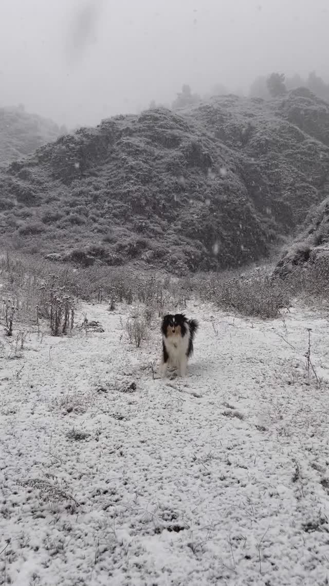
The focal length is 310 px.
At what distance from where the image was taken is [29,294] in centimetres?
860

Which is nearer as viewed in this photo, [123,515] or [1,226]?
[123,515]

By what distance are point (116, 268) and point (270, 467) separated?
16.8 metres

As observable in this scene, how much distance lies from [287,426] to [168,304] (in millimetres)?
7395

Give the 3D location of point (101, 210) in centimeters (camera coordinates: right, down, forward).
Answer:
(-547, -711, 2667)

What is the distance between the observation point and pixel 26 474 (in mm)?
2564

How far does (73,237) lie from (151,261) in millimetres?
6248

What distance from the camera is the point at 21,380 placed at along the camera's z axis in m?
4.25

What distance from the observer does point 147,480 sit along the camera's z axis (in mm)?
2566

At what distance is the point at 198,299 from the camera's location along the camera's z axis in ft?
35.9

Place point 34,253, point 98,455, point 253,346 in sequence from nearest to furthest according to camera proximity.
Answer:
point 98,455 → point 253,346 → point 34,253

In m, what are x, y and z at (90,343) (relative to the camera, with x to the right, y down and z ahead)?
(-1.49, 1.01, 6.19)

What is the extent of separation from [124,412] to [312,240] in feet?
41.8

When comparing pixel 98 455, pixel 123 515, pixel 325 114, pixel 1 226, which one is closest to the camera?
pixel 123 515

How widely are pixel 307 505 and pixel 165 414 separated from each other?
1.73 meters

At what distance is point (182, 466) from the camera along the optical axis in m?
2.73

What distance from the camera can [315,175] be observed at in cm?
3525

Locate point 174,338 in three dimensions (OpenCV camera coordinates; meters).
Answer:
(0.15, 0.74, 5.02)

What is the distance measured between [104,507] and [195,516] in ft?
2.20

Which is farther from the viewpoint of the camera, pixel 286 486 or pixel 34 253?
pixel 34 253

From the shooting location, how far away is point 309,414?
3.45 meters

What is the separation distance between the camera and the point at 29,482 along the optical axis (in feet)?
8.14

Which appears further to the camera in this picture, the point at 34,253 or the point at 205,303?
the point at 34,253
